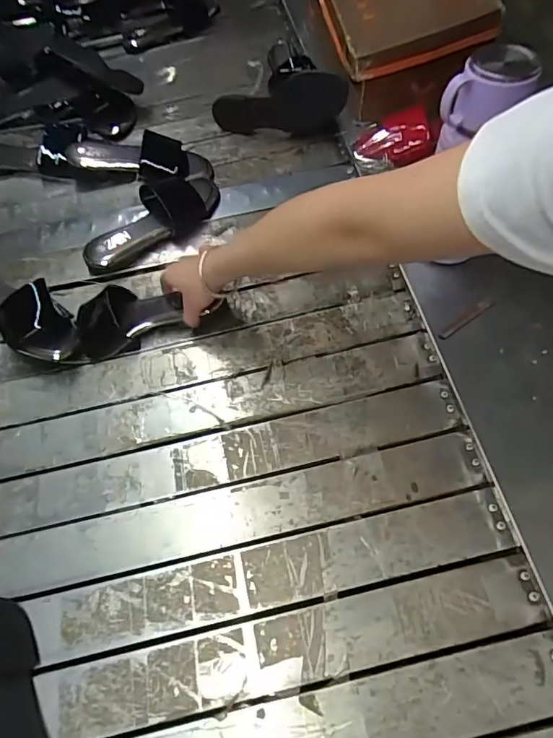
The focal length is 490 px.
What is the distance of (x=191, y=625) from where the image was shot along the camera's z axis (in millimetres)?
470

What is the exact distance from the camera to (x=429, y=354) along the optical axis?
1.960 ft

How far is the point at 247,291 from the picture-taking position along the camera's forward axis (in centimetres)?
67.0

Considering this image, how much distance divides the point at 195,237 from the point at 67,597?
0.493 meters

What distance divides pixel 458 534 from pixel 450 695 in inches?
5.47

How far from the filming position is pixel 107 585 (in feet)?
1.603

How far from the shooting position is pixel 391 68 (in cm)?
70.3

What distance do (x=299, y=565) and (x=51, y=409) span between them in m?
0.355

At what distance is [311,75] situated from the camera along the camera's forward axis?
2.399 ft

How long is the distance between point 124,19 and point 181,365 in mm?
968

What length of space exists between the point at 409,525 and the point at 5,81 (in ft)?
3.607

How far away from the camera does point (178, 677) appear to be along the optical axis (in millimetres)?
448

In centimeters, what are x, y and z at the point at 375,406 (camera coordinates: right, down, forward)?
(11.6, 4.3, 57.4)

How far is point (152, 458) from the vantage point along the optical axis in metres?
0.561

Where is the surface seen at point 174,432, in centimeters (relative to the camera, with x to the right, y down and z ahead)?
(-12.0, 7.5, 57.9)

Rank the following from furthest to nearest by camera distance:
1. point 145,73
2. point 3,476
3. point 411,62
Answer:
point 145,73
point 411,62
point 3,476

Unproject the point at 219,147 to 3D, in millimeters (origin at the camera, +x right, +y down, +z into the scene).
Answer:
(-96, -376, 835)

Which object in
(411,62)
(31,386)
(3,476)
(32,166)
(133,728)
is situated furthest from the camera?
(32,166)

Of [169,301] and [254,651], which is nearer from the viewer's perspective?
[254,651]

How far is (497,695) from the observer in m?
0.424

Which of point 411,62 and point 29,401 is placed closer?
point 29,401

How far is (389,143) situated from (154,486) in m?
0.572
